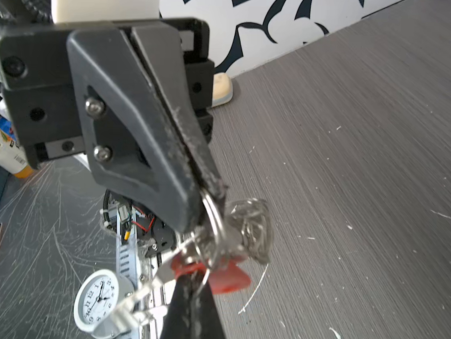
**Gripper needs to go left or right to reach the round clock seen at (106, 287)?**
Left.

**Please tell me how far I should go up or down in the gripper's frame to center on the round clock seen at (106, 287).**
30.7 cm down.

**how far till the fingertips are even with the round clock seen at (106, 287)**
Around 21.8 cm.

